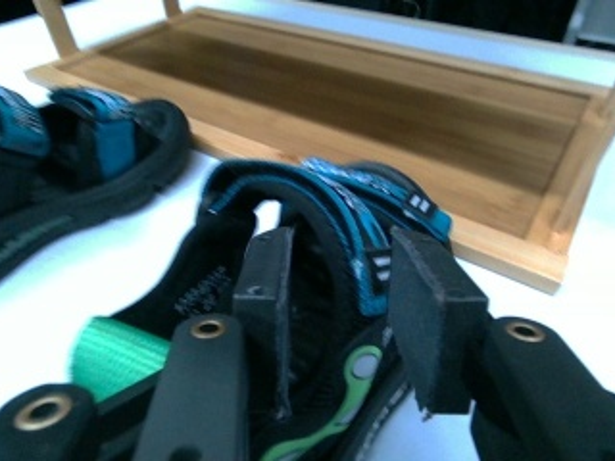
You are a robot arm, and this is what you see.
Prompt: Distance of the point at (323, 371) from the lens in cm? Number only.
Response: 9.7

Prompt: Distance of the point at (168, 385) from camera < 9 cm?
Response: yep

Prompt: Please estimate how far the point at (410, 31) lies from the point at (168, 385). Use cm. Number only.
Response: 49.2

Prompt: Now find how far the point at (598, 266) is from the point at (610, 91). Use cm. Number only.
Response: 18.8

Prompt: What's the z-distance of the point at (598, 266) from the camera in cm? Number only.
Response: 20.8

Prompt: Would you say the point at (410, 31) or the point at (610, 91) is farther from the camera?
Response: point at (410, 31)

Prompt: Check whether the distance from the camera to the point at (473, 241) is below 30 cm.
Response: yep

